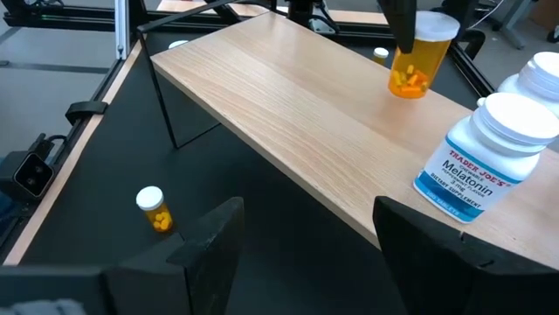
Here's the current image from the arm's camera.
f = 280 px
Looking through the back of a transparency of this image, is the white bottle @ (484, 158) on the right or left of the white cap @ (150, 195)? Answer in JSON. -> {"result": "left"}
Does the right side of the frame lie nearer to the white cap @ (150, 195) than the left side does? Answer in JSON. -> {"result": "no"}
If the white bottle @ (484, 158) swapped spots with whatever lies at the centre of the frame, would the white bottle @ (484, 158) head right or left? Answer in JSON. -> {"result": "left"}
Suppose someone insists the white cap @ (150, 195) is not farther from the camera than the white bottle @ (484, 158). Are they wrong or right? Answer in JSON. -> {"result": "wrong"}
